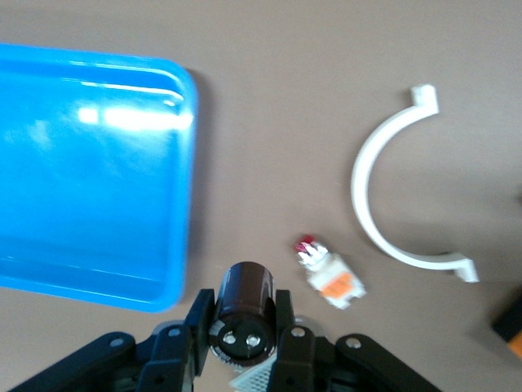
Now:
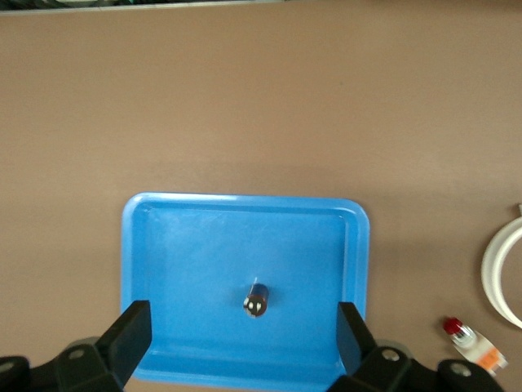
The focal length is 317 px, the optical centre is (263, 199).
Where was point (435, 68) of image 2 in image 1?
out of view
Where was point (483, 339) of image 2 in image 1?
[335, 262]
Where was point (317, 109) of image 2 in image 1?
out of view
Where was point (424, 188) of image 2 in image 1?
[286, 58]
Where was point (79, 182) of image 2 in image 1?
out of view
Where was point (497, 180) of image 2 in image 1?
[386, 53]
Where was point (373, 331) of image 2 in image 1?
[211, 246]
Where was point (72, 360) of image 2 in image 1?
on the gripper
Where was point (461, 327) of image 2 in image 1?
[311, 245]
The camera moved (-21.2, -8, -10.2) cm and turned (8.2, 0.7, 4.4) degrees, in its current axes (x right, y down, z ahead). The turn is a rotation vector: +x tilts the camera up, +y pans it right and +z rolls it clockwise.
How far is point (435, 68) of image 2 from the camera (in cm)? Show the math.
In image 1: out of view, so can't triangulate
Depth by eye ~ 42.8 cm
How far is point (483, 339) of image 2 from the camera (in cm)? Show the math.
In image 1: (335, 262)
Lens distortion: small
With the camera's turn undone = (335, 262) rotated by (-8.2, -0.7, -4.4) degrees = (340, 305)
Parallax in x = 340 - 483 = -143 px
Pixels from centre = 340 - 263 = 77 px
Depth = (focal length * move right - pixels from centre * move ahead) / parallax = (317 * (-21.2) - 77 * (-10.2)) / (-143) = (-6720.4 - (-785.4)) / (-143) = -5935 / (-143) = 41.5 cm
